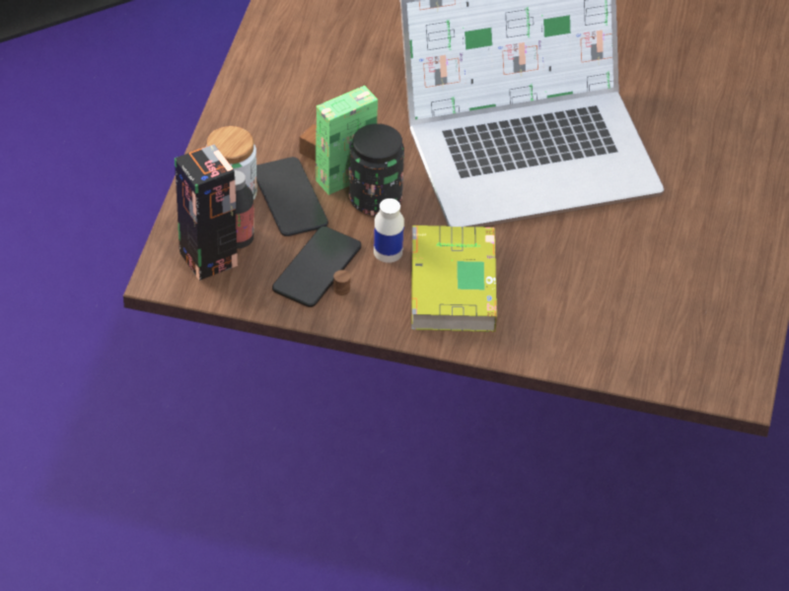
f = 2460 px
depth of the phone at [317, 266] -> The depth is 3.76 m.
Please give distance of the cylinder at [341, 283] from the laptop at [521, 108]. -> approx 0.50 m
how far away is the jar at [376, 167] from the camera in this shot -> Looks like 3.76 m.
